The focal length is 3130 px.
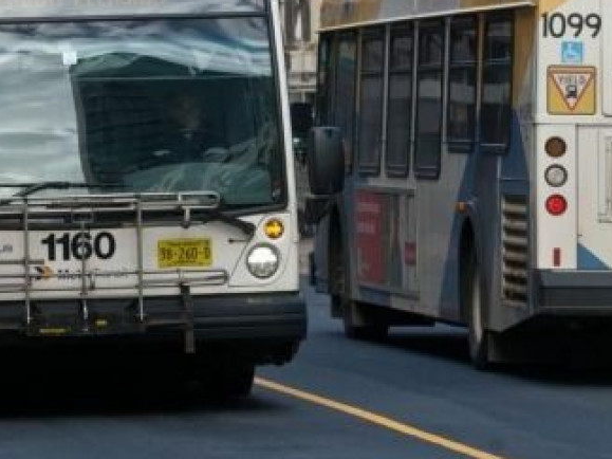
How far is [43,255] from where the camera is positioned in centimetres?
1757

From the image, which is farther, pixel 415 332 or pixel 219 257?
pixel 415 332

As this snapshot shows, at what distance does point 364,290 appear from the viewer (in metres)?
25.5

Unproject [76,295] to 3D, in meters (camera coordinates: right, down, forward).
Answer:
(-1.29, 0.37, 17.58)

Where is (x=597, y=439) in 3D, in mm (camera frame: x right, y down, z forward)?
(1557, 1120, 16726)

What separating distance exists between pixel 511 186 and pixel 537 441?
451cm

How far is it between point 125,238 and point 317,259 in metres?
9.82

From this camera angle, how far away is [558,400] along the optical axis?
19335 mm

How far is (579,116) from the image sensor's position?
66.4 ft

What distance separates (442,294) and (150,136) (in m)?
5.48

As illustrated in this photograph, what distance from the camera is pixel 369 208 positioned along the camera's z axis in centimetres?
2528

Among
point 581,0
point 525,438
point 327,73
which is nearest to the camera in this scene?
point 525,438

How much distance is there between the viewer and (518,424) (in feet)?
57.8

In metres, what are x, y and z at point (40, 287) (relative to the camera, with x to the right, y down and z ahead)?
(-1.49, 0.32, 17.57)

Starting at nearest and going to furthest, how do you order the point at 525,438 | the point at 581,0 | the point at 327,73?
the point at 525,438
the point at 581,0
the point at 327,73

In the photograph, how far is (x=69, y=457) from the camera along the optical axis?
15885 millimetres

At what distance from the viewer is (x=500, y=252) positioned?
21.2m

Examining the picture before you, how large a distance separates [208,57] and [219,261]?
1.18 m

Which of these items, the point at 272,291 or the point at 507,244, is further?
the point at 507,244

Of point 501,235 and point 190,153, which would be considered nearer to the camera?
point 190,153

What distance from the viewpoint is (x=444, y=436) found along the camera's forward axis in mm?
16830

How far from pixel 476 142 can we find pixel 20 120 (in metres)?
5.04

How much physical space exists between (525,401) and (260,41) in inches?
115
